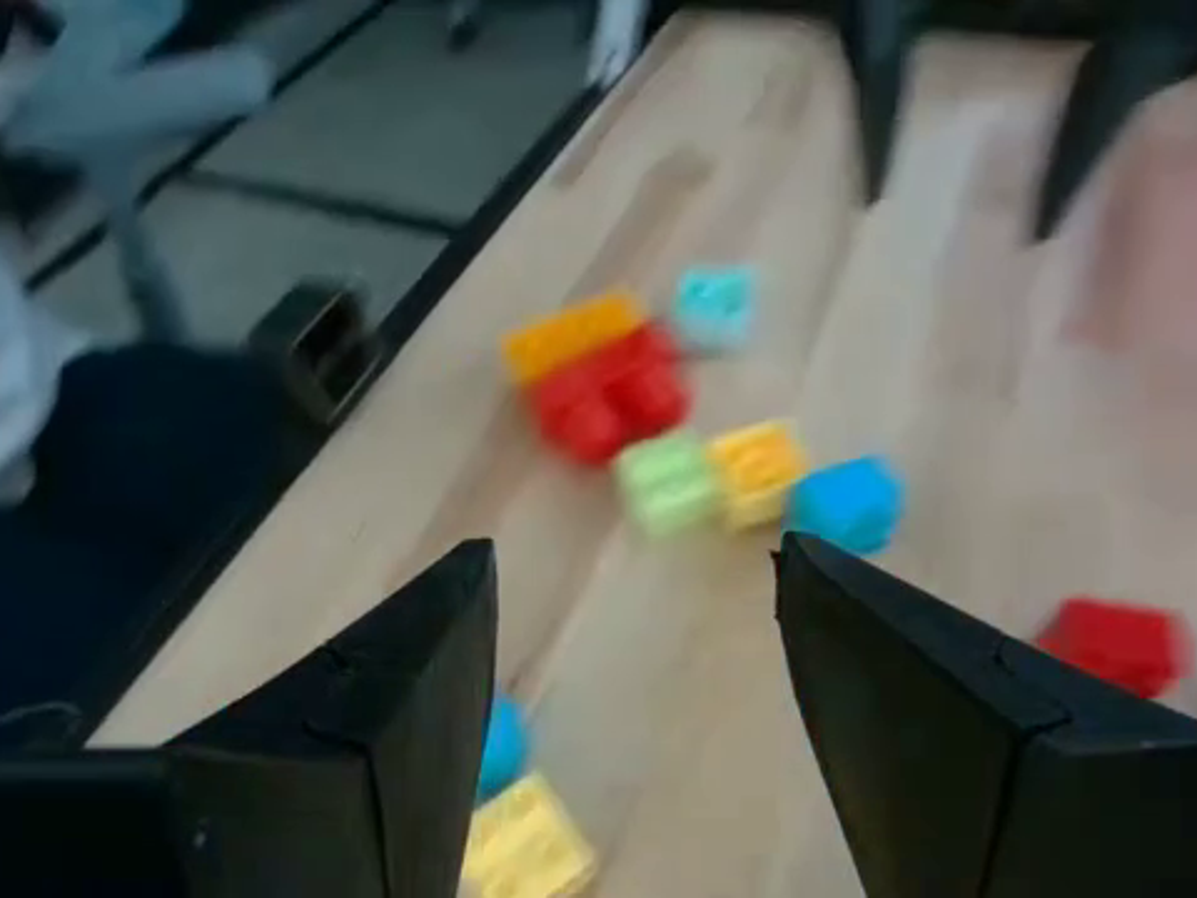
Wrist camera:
Going by the picture, should the blue block at pixel (x=844, y=512) be shifted left or right to make it less off-centre?
[A] left [B] right

[A]

Suppose the red block at pixel (x=1120, y=639) got nudged directly away from the light green block at pixel (x=662, y=470). Would it move to the right or left in the image?
[A] left [B] right

[B]

Of the left or right border of the picture, which does the blue block at pixel (x=844, y=512) sit away from?
[A] left [B] right

[A]

A horizontal line sweeps down the photo from the top edge. Which of the light green block at pixel (x=662, y=470) or the red block at pixel (x=1120, y=639) does it touch first?
[A] the red block [B] the light green block

[B]

Rotating the picture 90 degrees counterclockwise, which would sit farther right, the red block at pixel (x=1120, y=639) or the yellow block at pixel (x=756, y=457)?
[A] the red block [B] the yellow block

[A]

